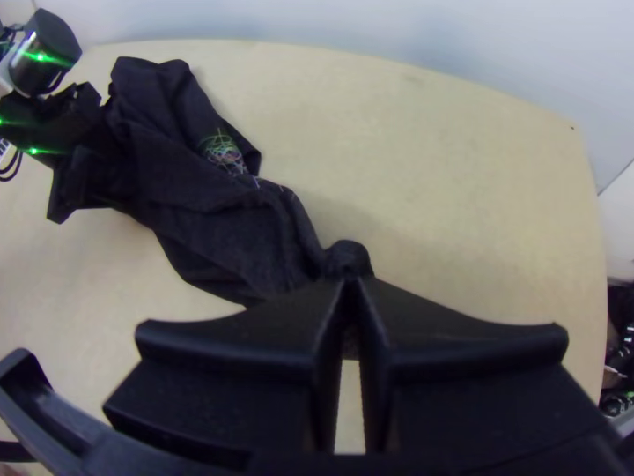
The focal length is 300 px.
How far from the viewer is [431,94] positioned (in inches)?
14.84

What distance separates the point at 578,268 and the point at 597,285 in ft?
0.132

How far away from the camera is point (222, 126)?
13.51 inches

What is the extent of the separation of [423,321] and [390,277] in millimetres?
231

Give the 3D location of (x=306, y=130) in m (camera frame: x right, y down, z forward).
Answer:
(-0.014, -0.133, 0.358)

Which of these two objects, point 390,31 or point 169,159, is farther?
point 390,31

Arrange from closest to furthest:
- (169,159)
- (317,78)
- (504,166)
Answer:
(169,159) < (504,166) < (317,78)

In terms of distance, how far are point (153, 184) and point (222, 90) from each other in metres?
0.201

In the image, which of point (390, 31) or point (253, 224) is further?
point (390, 31)

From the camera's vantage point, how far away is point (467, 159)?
0.327 meters

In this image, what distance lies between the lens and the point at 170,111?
336mm

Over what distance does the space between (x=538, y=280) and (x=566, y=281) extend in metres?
0.044

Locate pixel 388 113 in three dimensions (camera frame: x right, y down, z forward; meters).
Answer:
(0.092, -0.162, 0.364)

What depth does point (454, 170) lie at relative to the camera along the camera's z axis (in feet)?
1.057

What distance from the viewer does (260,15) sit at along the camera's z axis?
17.88 inches

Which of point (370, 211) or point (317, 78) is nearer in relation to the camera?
point (370, 211)

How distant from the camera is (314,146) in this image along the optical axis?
0.347 meters

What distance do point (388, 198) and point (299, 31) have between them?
390mm

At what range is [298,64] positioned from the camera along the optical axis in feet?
1.373

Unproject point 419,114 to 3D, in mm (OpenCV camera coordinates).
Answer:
(135, -164, 361)

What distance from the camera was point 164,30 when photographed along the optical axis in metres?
0.524

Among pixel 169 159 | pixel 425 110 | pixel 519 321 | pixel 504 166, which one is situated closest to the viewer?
pixel 519 321

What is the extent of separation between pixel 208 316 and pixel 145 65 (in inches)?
14.53
